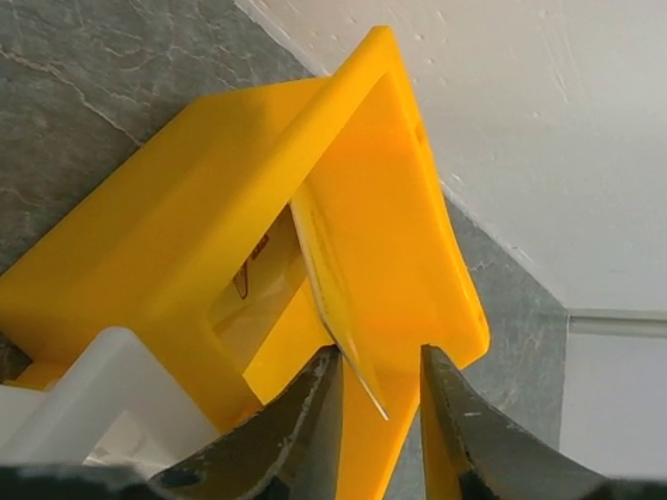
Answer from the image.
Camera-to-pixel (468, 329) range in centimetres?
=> 24.1 centimetres
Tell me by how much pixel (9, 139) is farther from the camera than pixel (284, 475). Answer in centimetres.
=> 9.3 centimetres
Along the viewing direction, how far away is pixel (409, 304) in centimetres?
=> 24.2 centimetres
